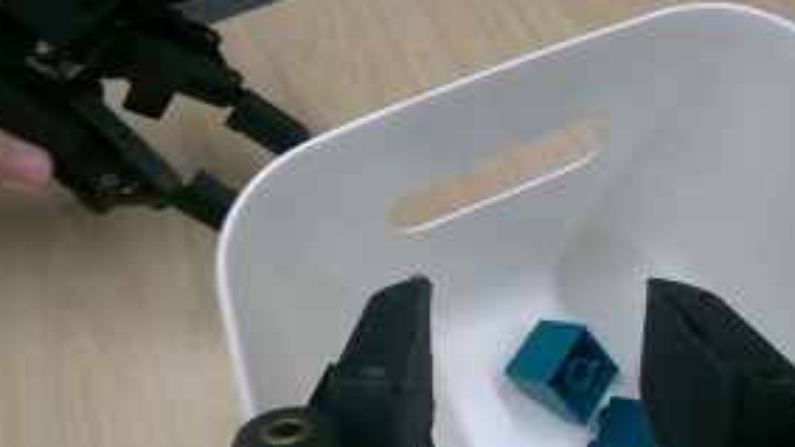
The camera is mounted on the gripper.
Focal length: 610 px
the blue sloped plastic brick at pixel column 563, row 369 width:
1.6 inches.
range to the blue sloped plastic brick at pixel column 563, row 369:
10.1 inches.
